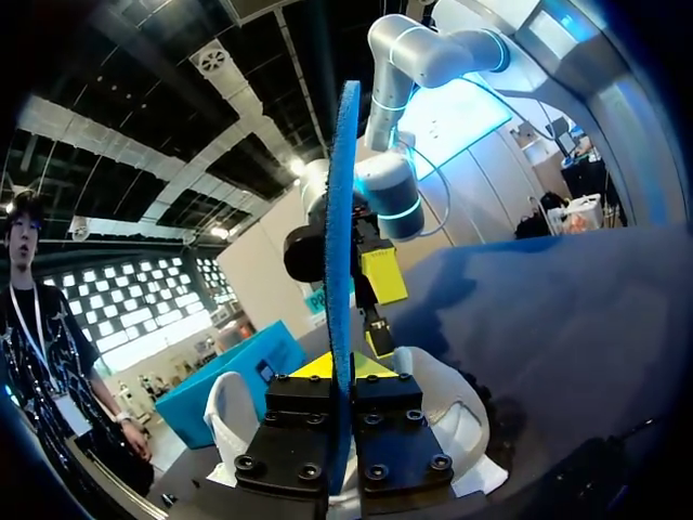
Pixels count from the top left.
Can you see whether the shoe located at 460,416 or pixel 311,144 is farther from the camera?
pixel 311,144

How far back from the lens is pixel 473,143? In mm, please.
1428 mm

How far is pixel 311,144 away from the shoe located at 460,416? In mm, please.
7775 mm

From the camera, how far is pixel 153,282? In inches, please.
231.1 in

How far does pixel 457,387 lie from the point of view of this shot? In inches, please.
3.8 in

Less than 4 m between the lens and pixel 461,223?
yep

